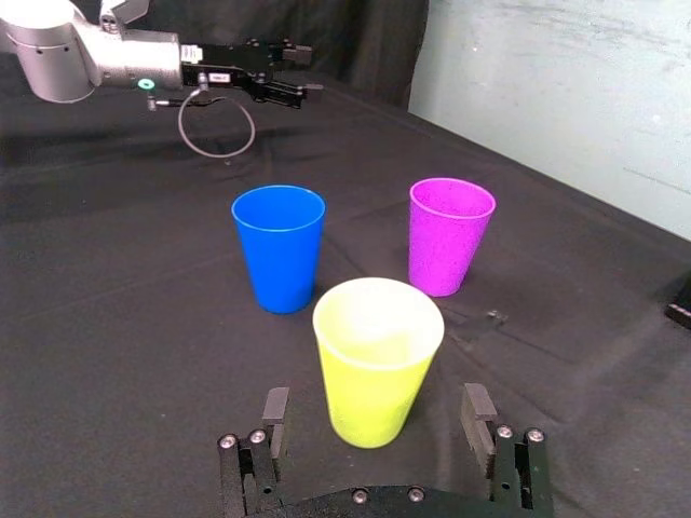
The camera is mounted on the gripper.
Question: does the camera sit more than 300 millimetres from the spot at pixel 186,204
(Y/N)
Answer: Y

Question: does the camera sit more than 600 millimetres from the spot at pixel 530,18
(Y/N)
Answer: Y

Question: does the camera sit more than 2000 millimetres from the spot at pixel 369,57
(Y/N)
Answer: N

